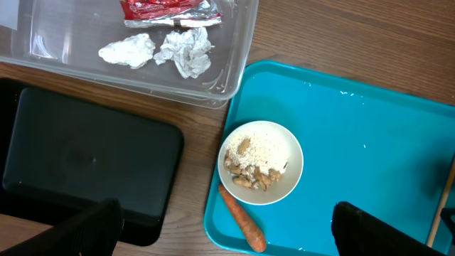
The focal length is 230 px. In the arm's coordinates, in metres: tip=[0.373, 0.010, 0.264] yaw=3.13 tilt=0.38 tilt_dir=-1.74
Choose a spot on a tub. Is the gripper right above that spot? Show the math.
Tub: at (234, 78)
Spot straight below the gripper: (216, 136)
Gap right in the picture: about 0.018 m
Gap up in the picture: about 0.076 m
Picture right, in the arm's axes = (cos(yaw), sin(yaw)) = (cos(3.13), sin(3.13)) = (-1.000, 0.012)
Picture up, in the arm's axes = (-sin(yaw), cos(yaw)) = (-0.012, -1.000)
Move = gap right * picture right + gap up * picture up = 0.018 * (-1.000, 0.012) + 0.076 * (-0.012, -1.000) = (-0.019, -0.076) m
Goal = tip + move = (0.373, 0.010) + (-0.019, -0.076) = (0.354, -0.066) m
Length of the move = sqrt((-0.019)^2 + (-0.076)^2) = 0.078 m
Lined up (within 0.02 m)? 0.078 >= 0.02, so no
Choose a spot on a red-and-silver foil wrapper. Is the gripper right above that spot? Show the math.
Red-and-silver foil wrapper: at (170, 11)
Spot straight below the gripper: (216, 136)
Gap right in the picture: about -0.062 m
Gap up in the picture: about 0.168 m
Picture right, in the arm's axes = (cos(yaw), sin(yaw)) = (cos(3.13), sin(3.13)) = (-1.000, 0.012)
Picture up, in the arm's axes = (-sin(yaw), cos(yaw)) = (-0.012, -1.000)
Move = gap right * picture right + gap up * picture up = -0.062 * (-1.000, 0.012) + 0.168 * (-0.012, -1.000) = (0.060, -0.169) m
Goal = tip + move = (0.373, 0.010) + (0.060, -0.169) = (0.433, -0.159) m
Length of the move = sqrt(0.060^2 + (-0.169)^2) = 0.179 m
Lined up (within 0.02 m)? 0.179 >= 0.02, so no
